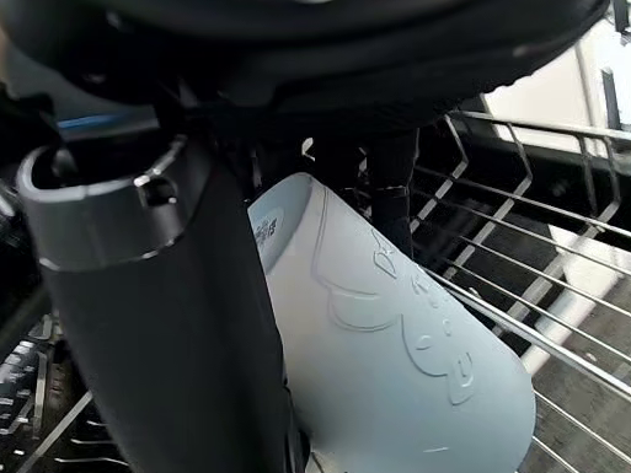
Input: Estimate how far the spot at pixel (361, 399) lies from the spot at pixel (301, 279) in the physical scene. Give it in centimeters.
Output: 3.7
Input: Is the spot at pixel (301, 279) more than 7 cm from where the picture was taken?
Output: yes
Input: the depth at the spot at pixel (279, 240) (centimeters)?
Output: 9.3
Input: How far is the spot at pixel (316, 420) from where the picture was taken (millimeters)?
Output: 98
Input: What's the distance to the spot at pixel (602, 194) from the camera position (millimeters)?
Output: 221
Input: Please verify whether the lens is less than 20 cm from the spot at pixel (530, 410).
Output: yes
